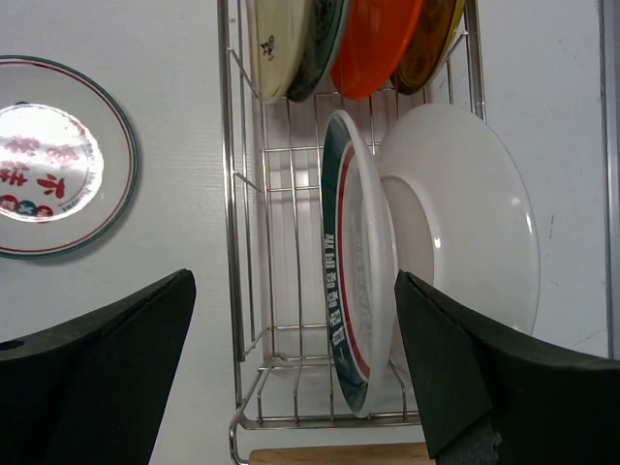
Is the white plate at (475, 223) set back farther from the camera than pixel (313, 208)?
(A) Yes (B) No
(B) No
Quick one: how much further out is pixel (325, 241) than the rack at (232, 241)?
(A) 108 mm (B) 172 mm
(A) 108 mm
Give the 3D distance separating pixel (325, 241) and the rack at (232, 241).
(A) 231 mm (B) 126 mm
(B) 126 mm
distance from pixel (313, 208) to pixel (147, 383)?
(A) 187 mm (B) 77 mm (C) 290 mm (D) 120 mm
(C) 290 mm
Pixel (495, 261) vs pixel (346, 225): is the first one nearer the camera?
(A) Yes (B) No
(A) Yes
